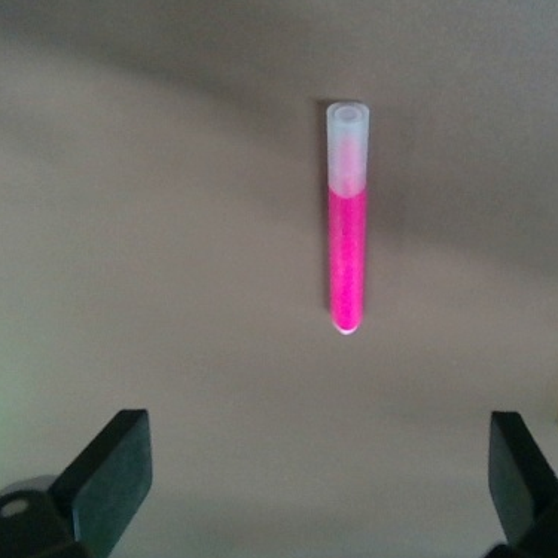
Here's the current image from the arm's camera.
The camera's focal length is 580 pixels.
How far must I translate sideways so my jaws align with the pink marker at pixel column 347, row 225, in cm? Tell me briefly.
Maybe 0.7 cm right.
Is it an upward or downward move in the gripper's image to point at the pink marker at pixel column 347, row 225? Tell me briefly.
Up, toward the pink marker at pixel column 347, row 225.
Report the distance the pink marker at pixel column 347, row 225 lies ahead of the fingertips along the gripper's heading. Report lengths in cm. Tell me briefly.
8.4 cm along the approach axis.
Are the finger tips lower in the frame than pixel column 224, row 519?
No.
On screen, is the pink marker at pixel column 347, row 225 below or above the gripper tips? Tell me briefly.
In the image, the pink marker at pixel column 347, row 225 is above the gripper tips.
